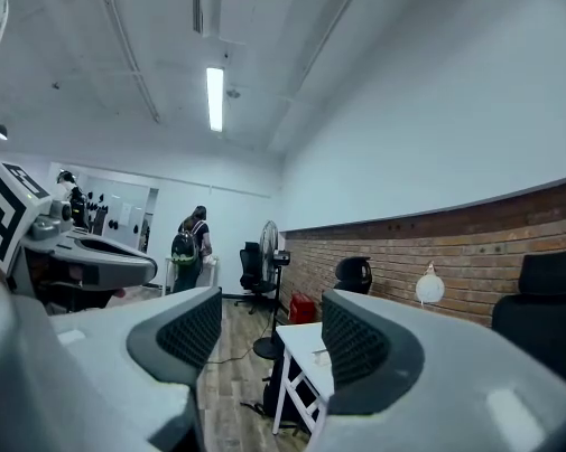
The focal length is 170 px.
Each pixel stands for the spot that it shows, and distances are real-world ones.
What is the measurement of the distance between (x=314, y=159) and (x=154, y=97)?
3.020 meters

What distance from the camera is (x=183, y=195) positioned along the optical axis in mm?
2920

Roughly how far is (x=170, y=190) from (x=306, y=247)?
2692mm

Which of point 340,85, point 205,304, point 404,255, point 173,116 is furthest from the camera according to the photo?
point 173,116

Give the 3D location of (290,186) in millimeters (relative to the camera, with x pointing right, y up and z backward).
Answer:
(143, 709, -2990)

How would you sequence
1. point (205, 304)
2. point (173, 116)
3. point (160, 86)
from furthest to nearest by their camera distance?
point (173, 116) → point (160, 86) → point (205, 304)

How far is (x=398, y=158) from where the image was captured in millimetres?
997

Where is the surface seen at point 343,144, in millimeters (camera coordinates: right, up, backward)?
(634, 825, -1595)

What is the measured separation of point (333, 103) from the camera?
1776 mm

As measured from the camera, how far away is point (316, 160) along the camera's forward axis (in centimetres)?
214.8

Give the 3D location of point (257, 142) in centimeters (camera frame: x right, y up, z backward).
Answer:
(-53.3, 174.3, -328.3)

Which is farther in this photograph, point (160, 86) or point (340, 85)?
point (160, 86)

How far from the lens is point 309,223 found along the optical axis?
86.24 inches

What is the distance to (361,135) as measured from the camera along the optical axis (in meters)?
1.342

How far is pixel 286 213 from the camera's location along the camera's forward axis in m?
3.064

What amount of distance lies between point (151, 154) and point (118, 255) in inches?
152.28

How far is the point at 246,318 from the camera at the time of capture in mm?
2458

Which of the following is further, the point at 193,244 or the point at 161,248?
the point at 161,248

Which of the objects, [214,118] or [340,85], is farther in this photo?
[214,118]

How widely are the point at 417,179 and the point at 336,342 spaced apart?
1162 millimetres

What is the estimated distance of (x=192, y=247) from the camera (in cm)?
209.9

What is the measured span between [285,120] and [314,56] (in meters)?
1.174

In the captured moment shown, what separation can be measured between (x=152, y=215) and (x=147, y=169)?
0.944m
